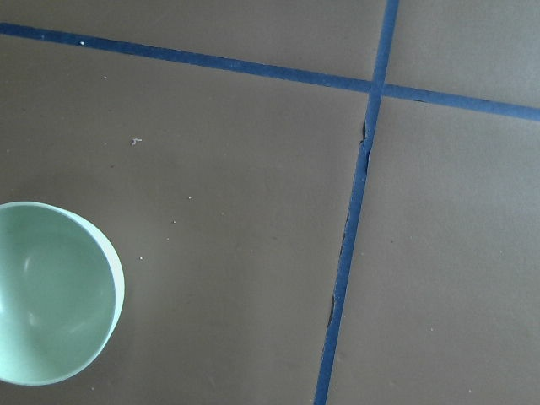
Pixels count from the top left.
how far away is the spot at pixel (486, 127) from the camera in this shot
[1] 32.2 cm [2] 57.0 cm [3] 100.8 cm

1

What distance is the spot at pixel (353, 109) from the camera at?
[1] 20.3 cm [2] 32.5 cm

2

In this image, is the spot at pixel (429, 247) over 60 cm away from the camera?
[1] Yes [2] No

2

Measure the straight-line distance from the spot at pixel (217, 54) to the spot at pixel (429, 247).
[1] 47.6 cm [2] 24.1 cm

2

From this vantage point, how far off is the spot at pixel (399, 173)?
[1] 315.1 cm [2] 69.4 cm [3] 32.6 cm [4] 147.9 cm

3

